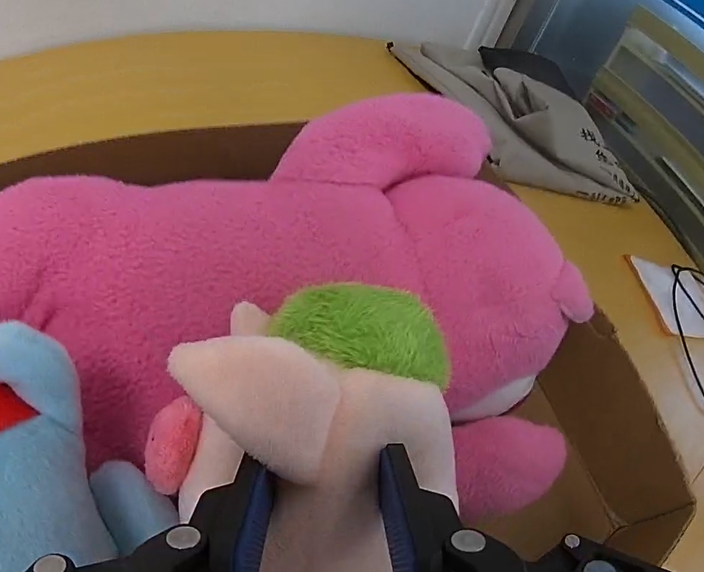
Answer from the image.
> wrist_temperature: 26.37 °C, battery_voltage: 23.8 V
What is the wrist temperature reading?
26.37 °C
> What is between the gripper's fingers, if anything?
A pale, cream-pink soft toy with a fuzzy green patch is between the fingers.
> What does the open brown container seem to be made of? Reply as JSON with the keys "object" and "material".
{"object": "open brown container", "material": "cardboard"}
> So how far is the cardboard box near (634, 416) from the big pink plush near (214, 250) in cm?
26.1
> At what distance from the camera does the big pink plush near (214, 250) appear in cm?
16.7
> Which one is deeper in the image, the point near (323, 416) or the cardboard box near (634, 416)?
cardboard box
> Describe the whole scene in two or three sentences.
Several soft toys, including a large bright pink one, a pale one with a green patch and a light blue one, are in an open cardboard box on a yellowish tabletop. A two-fingered gripper reaches in from the bottom of the view. A crumpled grey cloth item with dark writing lies on the table behind the box.
